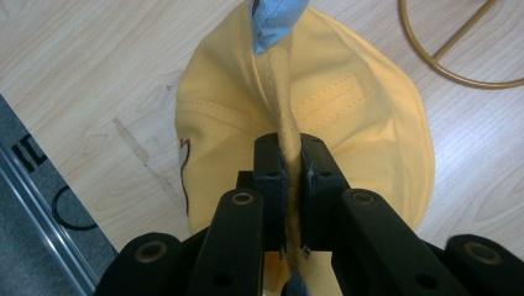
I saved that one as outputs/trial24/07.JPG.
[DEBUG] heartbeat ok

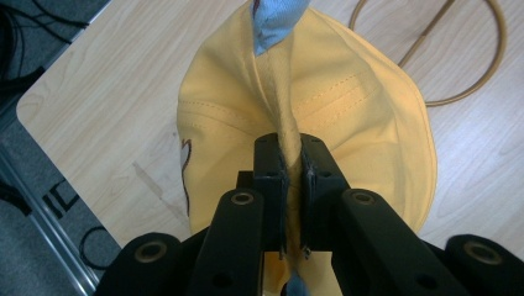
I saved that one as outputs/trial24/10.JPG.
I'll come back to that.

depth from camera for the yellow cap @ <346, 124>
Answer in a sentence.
The depth is 0.136 m.
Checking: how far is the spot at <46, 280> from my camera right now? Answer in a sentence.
I'd say 0.994 m.
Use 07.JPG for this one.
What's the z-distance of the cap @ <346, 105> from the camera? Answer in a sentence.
It's 0.137 m away.
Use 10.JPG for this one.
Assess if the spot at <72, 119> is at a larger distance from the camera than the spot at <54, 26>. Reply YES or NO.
NO
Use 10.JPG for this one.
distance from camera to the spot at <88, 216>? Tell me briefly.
Roughly 0.999 m from the viewpoint.
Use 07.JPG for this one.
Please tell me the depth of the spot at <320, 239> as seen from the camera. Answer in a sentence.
The camera is 0.083 m from the spot at <320, 239>.
